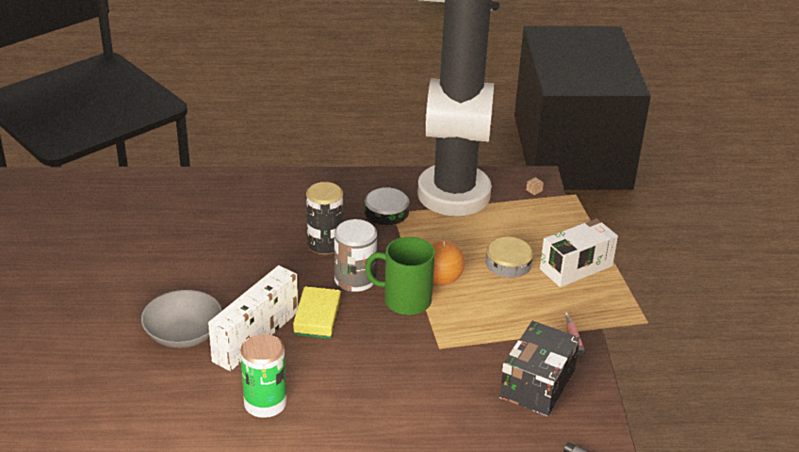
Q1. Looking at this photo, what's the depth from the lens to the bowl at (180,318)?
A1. 2.00 metres

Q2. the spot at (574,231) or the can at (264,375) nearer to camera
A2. The can at (264,375)

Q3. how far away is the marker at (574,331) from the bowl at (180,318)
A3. 0.67 metres

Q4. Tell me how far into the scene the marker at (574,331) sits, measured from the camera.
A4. 1.99 metres

